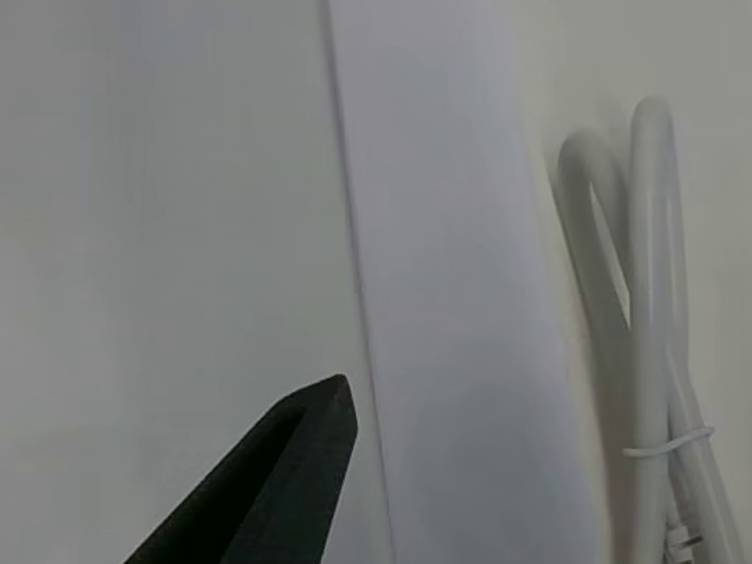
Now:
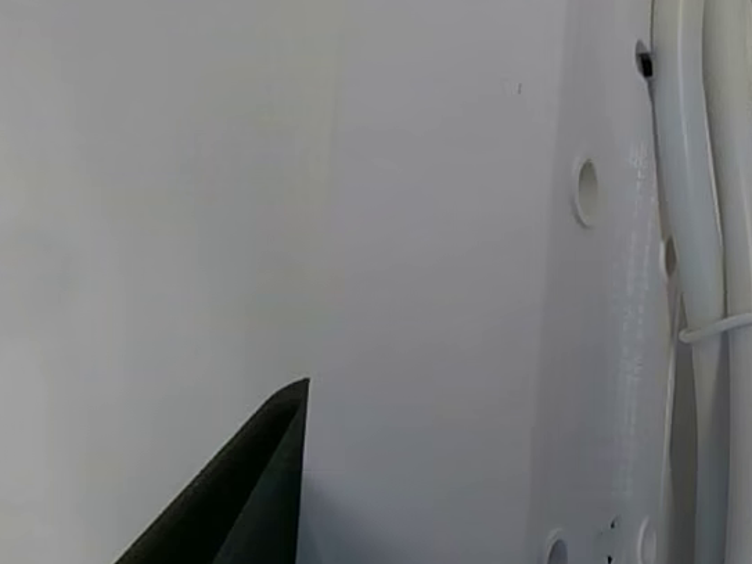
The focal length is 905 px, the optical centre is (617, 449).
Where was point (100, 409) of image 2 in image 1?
hidden
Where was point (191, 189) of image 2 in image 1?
[261, 392]
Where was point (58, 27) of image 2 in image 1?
[162, 287]
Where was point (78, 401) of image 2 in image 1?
hidden
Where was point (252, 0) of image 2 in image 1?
[300, 254]
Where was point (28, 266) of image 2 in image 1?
[143, 461]
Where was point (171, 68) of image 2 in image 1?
[243, 308]
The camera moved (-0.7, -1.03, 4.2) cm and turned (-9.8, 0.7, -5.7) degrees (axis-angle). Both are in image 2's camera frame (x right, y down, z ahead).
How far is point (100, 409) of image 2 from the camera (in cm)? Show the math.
Same point in image 1: hidden, so can't triangulate
Depth ≈ 13.7 cm
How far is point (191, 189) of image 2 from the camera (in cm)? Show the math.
Same point in image 1: (261, 392)
Lens distortion: small
With the camera's turn undone = (261, 392) rotated by (9.8, -0.7, 5.7) degrees = (253, 195)
Parallax in x = 253 - 191 = 62 px
Pixels from centre = 253 - 617 = -364 px
Depth = (focal length * move right - pixels from centre * move ahead) / parallax = (905 * (-0.7) - (-364) * 4.2) / 62 = (-633.5 - (-1528.8)) / 62 = 895.3 / 62 = 14.4 cm
